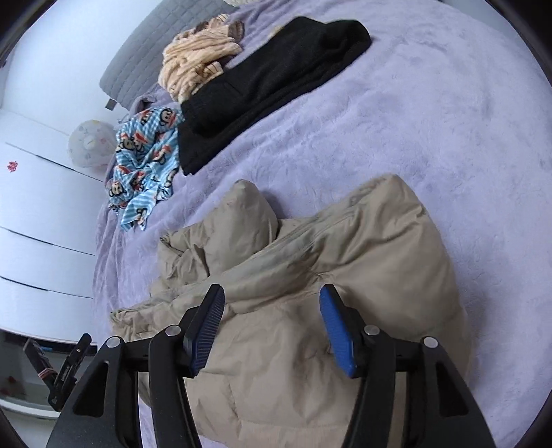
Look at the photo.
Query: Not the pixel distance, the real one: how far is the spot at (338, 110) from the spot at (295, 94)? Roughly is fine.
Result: 9 centimeters
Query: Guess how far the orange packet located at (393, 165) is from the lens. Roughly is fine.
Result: This image doesn't seem to have an orange packet in it.
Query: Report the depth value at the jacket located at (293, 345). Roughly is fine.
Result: 15 centimeters
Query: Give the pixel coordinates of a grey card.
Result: I don't see the grey card anywhere in the frame.
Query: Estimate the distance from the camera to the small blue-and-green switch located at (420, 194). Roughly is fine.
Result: I can't spot any small blue-and-green switch.
